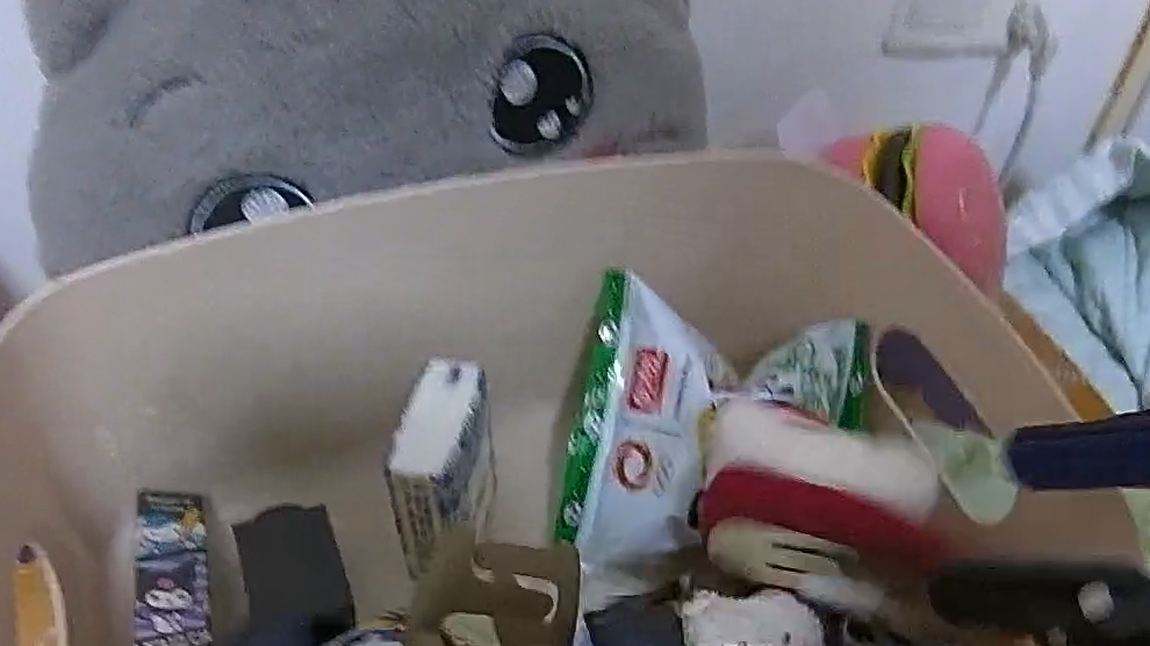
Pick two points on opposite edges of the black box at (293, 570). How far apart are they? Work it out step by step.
True size ≈ 3.1 cm
Edge pixels: (242, 578), (342, 563)
Size in the image = √((342 − 242)² + (578 − 563)²) = 101 px
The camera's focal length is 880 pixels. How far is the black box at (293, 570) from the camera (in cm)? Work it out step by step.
Depth = focal length × true size / size in the image = 880 × 3.1 / 101 = 27.0 cm
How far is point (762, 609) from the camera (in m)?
0.230
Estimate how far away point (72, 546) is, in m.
0.241
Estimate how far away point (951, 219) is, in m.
0.303
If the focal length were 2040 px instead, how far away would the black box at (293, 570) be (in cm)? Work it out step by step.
Depth = focal length × true size / size in the image = 2040 × 3.1 / 101 = 62.6 cm
